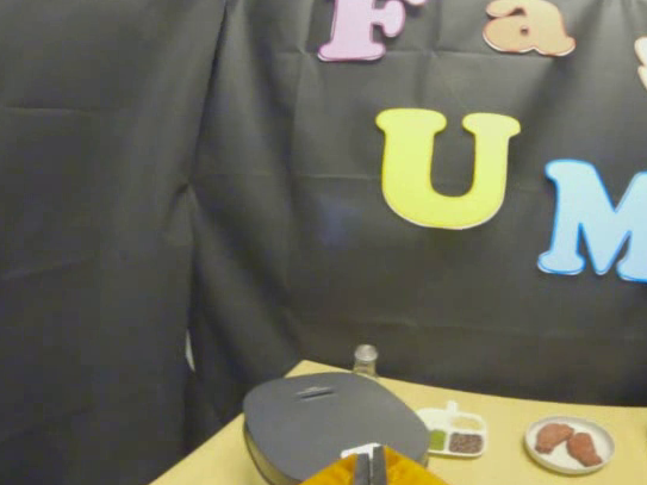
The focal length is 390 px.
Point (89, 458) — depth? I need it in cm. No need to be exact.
74 cm from the camera.

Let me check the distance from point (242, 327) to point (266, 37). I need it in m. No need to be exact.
roughly 1.05 m

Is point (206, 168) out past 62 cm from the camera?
Yes

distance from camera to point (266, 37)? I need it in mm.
About 1051 mm from the camera.

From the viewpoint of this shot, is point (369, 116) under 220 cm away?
Yes

